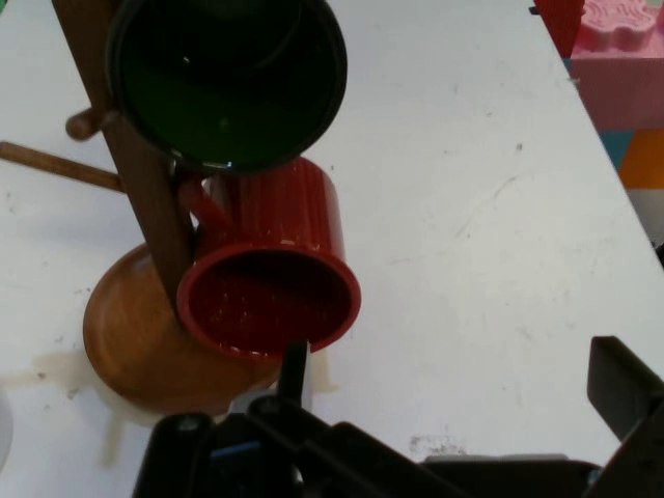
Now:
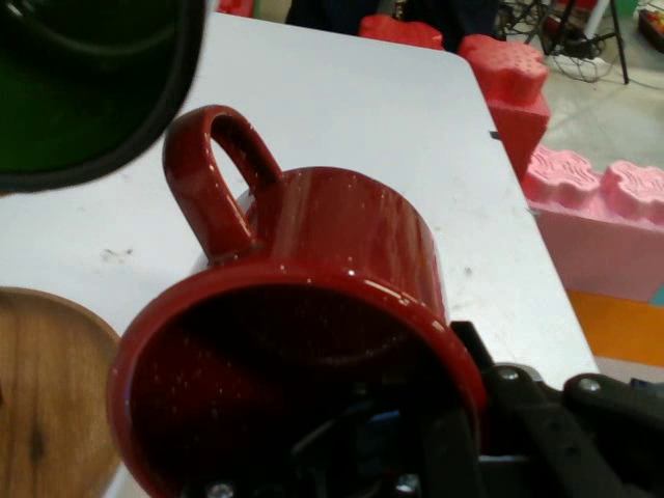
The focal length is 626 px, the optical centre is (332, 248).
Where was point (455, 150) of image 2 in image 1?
[499, 35]
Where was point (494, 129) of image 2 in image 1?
[533, 4]
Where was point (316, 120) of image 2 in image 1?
[371, 34]
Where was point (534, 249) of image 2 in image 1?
[576, 116]
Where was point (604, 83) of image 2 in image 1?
out of view
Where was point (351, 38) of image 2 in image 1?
out of view
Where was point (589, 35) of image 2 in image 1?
out of view
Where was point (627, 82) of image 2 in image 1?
out of view
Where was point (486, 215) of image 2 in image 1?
[531, 93]
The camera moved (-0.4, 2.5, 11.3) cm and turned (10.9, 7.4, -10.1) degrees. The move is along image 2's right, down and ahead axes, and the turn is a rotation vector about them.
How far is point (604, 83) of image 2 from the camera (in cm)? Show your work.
Match in image 1: out of view, so can't triangulate
Depth: about 230.6 cm
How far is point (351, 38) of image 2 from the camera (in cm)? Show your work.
Match in image 1: out of view, so can't triangulate
Depth: about 72.6 cm
